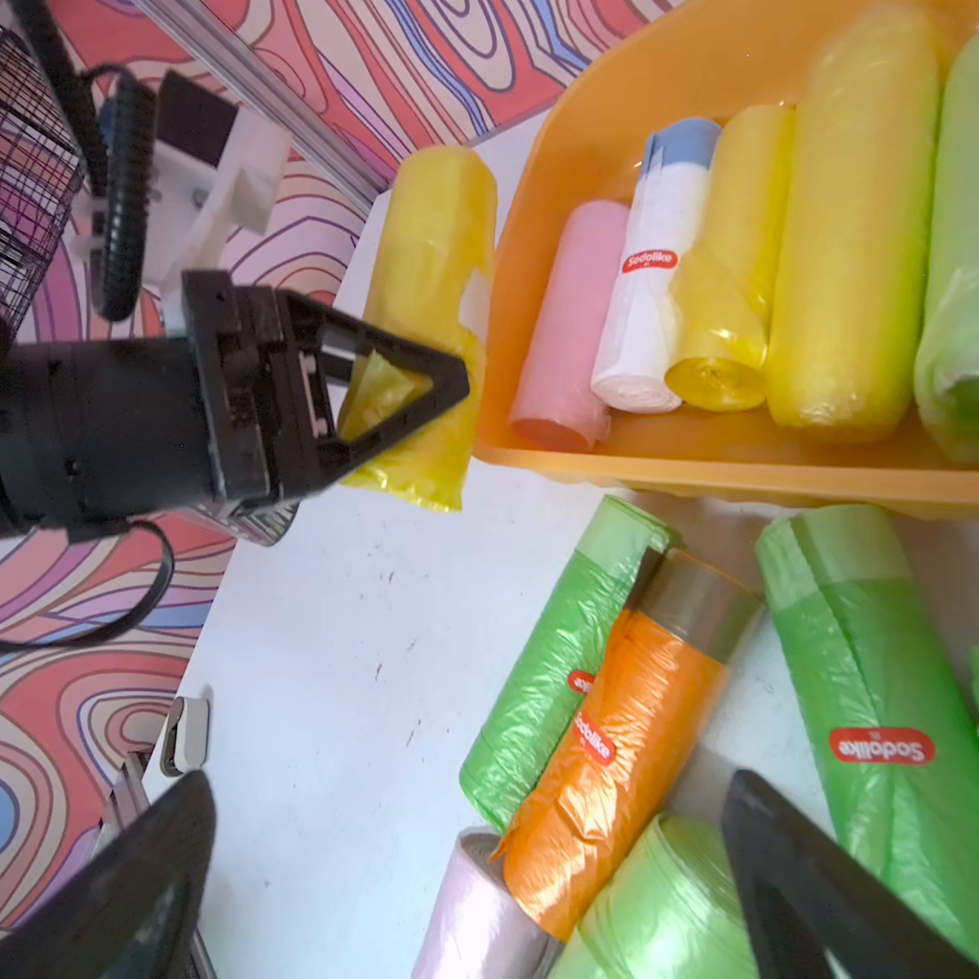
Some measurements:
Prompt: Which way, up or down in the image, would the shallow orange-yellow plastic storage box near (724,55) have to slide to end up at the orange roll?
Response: Down.

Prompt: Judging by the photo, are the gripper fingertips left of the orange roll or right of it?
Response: Left.

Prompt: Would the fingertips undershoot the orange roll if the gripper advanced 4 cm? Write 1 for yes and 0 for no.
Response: 1

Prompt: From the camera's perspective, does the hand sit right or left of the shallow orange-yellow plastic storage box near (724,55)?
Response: Left.

